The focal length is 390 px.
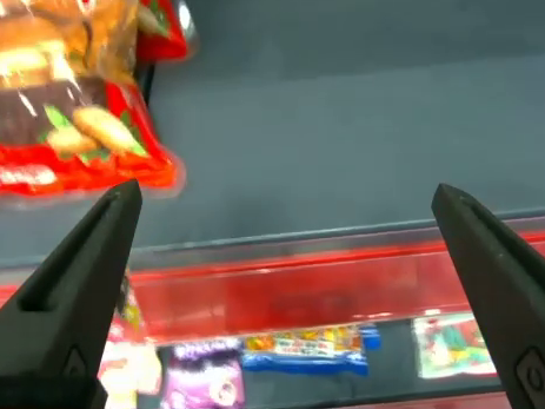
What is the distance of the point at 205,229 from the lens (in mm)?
186

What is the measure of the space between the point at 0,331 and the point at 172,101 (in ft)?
0.654

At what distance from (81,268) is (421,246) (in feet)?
0.467

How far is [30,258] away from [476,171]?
0.224 metres

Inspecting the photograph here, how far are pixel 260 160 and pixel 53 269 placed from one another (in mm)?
140

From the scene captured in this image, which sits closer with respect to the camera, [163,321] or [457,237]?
[457,237]

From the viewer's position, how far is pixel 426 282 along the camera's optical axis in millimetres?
179

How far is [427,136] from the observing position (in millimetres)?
217

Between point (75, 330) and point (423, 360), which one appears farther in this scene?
point (423, 360)

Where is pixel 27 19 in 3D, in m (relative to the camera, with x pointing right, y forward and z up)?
(-0.113, 0.175, 0.086)

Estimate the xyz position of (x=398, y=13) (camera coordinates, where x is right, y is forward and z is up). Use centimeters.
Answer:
(9.7, 30.1, 14.8)

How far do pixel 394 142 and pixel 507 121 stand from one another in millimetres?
66

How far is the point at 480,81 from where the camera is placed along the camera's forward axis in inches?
9.56

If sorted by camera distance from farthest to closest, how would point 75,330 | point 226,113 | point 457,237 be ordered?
point 226,113, point 457,237, point 75,330

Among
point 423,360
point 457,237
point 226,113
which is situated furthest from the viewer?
point 423,360

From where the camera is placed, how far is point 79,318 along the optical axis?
0.080 meters

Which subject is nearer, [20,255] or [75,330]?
[75,330]

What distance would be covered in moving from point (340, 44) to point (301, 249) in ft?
0.568

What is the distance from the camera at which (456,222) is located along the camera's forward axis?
111 mm

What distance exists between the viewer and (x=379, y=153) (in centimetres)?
21.1

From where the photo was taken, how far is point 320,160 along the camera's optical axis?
21.0cm

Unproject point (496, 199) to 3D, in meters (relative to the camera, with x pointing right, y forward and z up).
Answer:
(0.108, 0.188, 0.002)

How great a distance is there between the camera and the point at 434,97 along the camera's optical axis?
0.237 metres
